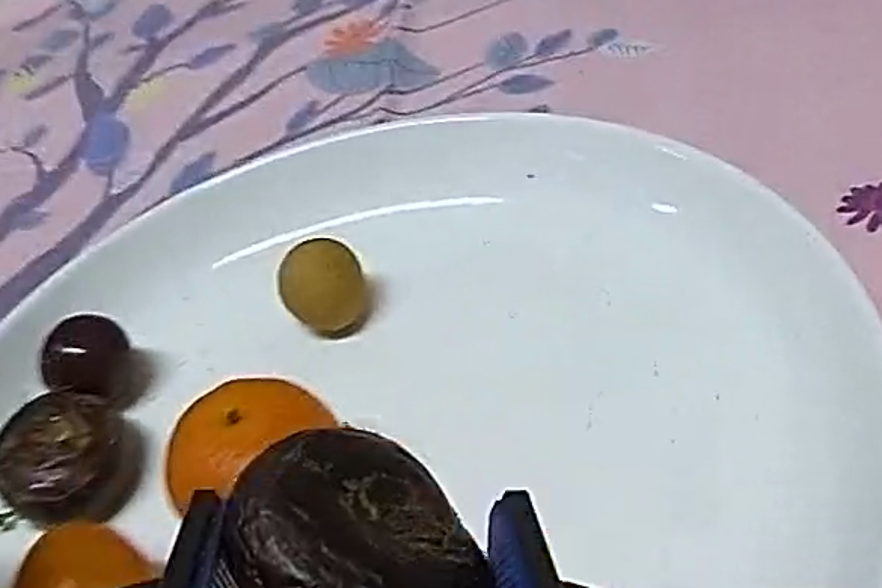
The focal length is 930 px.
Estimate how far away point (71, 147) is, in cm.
44.1
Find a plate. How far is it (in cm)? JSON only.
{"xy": [612, 327], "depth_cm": 23.8}
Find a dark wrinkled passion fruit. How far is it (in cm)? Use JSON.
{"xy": [344, 539], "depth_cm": 10.7}
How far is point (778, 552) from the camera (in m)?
0.17
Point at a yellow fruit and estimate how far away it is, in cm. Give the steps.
Location: (320, 281)
Opposite edges: (301, 243), (346, 332)
Size in pixels = √((346 - 301)² + (332 - 243)²) = 100 px
Real size ≈ 2.9 cm
Distance = focal length · real size / size in pixels = 930 · 2.9 / 100 = 27.0 cm
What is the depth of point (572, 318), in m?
0.25
